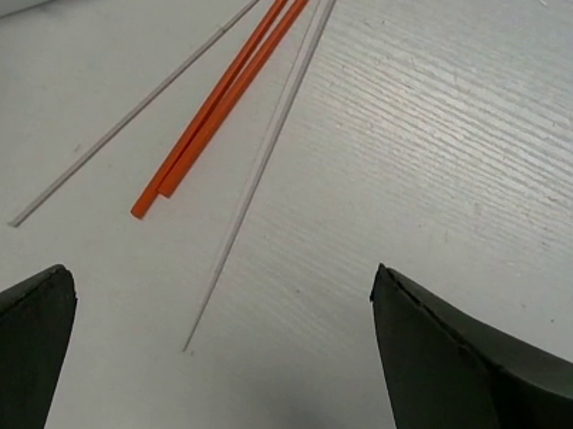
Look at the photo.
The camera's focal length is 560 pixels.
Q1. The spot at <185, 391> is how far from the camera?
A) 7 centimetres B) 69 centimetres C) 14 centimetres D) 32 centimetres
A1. D)

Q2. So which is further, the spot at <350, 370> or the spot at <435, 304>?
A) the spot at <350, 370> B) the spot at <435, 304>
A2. A)

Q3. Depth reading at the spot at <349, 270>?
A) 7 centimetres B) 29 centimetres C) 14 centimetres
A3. B)

